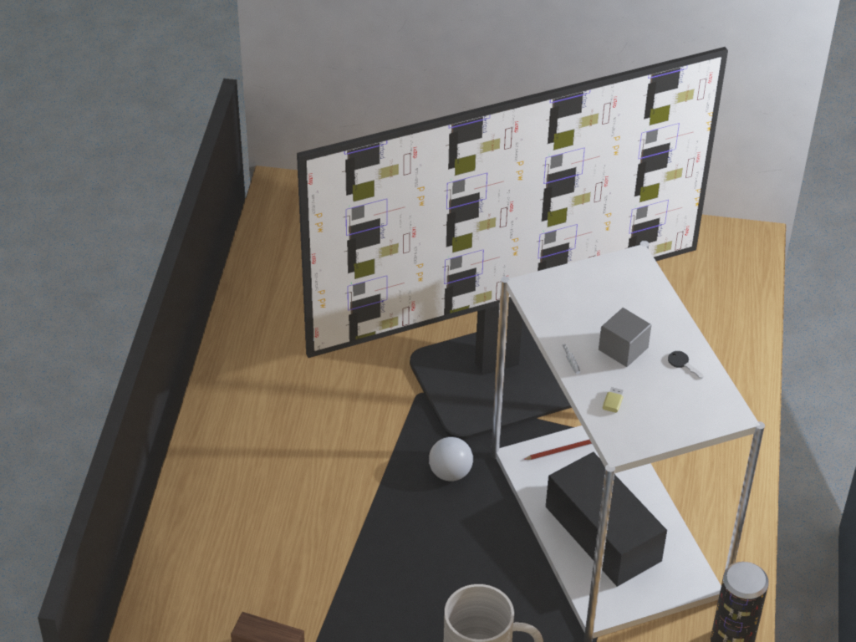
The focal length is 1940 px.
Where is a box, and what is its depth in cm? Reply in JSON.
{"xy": [626, 524], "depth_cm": 238.5}
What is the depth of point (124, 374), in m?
2.451
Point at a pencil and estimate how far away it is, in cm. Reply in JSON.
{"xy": [558, 450], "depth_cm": 254.2}
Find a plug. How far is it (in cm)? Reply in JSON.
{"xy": [613, 399], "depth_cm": 218.1}
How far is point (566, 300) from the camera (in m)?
2.297
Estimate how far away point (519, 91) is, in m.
2.766
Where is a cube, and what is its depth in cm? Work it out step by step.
Location: (624, 337)
Edge pixels: (612, 357), (637, 316)
Size in pixels = √((637 − 612)² + (357 − 316)²) = 48 px
Actual size ≈ 5.5 cm
Depth = focal length × actual size / size in pixels = 1940 × 5.5 / 48 = 222.3 cm
